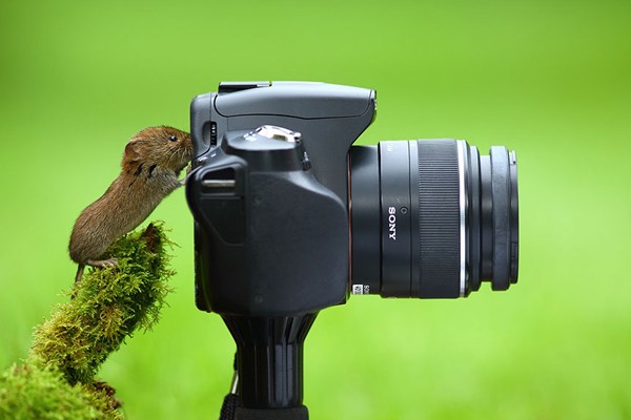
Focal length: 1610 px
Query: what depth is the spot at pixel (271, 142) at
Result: 656 millimetres
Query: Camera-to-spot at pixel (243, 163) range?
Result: 646 millimetres
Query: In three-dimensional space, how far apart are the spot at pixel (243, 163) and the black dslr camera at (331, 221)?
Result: 43 millimetres
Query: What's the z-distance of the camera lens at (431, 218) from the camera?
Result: 695 millimetres
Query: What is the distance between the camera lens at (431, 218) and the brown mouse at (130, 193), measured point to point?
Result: 142 millimetres
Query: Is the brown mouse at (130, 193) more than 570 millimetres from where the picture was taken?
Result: yes
